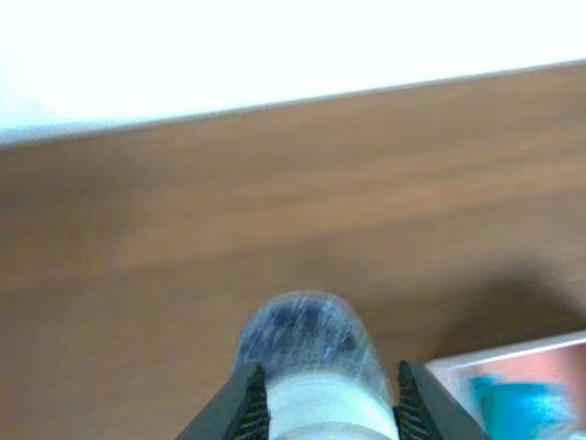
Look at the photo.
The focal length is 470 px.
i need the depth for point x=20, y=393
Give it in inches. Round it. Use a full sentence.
The camera is separated from point x=20, y=393 by 16 inches.

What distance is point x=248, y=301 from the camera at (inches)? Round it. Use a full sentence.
In camera coordinates, point x=248, y=301 has a depth of 17 inches.

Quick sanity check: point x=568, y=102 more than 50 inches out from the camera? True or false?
false

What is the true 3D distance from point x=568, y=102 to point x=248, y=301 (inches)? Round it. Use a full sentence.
A string stretched from point x=568, y=102 to point x=248, y=301 would measure 16 inches.

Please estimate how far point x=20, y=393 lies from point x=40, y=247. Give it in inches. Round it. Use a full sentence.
The Euclidean distance from point x=20, y=393 to point x=40, y=247 measures 5 inches.

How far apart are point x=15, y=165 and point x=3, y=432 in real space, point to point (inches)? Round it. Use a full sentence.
The segment joining point x=15, y=165 and point x=3, y=432 has a length of 9 inches.

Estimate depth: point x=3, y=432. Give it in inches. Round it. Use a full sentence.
From the lens, point x=3, y=432 is about 16 inches away.

